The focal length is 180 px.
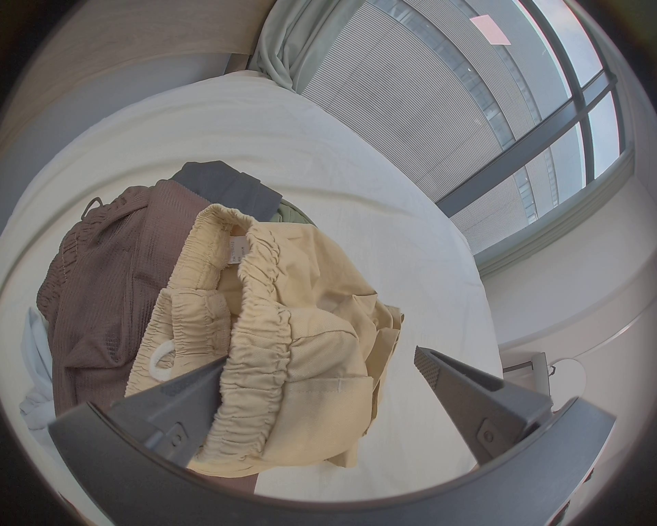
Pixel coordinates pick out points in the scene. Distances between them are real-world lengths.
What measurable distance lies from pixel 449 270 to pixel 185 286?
808 mm

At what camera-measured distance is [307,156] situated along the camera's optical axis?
39.7 cm

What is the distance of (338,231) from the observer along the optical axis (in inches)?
13.19

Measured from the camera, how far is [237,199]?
0.607 feet

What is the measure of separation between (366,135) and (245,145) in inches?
35.83

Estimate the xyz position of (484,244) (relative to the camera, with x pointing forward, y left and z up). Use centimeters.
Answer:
(139.2, -153.9, 18.4)

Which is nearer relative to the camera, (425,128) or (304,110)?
(304,110)

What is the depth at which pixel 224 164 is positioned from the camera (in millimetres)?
194

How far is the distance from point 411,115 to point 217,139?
42.01 inches

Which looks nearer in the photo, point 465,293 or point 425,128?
point 465,293

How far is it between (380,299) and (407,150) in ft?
3.618

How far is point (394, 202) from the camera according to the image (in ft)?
1.925

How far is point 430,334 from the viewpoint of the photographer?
0.371 meters

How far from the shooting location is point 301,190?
12.81 inches

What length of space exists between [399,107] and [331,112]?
0.390 meters

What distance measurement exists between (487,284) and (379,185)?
192.3 centimetres

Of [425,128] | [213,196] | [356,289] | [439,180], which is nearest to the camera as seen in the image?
[213,196]

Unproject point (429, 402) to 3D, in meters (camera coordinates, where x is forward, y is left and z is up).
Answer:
(0.279, -0.212, -0.291)

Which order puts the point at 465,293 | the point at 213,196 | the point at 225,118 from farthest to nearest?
1. the point at 465,293
2. the point at 225,118
3. the point at 213,196

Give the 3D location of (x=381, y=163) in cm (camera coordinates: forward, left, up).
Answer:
(75.2, -24.9, 46.9)

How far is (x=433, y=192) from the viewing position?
1201 millimetres

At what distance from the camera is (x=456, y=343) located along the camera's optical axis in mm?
436

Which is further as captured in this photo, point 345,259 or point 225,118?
point 225,118
